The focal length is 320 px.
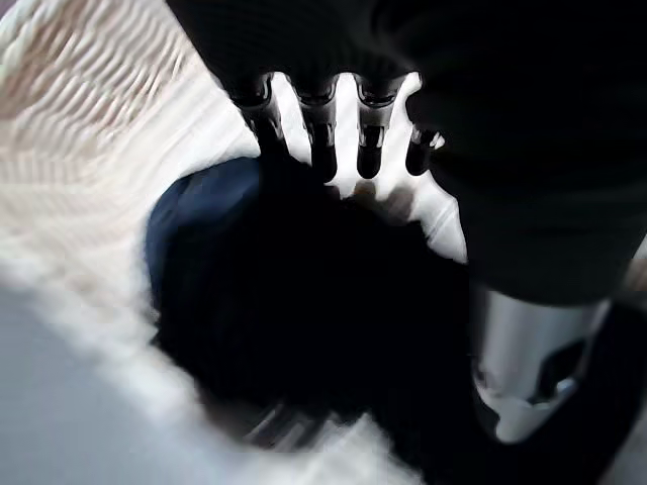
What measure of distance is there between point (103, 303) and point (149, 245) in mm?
51

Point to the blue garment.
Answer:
(274, 284)

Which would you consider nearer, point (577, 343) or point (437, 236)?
point (577, 343)

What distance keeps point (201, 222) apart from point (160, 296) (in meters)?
0.043

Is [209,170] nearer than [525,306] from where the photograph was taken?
No

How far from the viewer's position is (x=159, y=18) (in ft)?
0.664

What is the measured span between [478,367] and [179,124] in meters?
0.242

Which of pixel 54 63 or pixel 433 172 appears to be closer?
pixel 433 172

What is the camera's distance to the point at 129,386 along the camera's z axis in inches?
6.47

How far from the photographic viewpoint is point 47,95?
0.190 metres

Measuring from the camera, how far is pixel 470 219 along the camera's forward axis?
6.9 centimetres

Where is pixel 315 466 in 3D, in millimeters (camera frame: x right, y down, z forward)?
(-6, 94, 145)

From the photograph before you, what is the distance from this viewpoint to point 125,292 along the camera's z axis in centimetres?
19.5

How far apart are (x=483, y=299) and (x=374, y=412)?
10.1 cm

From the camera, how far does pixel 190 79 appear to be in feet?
0.734

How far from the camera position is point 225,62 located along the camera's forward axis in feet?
0.269

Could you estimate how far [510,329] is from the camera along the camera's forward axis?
0.225ft

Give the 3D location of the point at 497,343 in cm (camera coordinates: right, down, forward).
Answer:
(3.8, 1.9, 7.2)
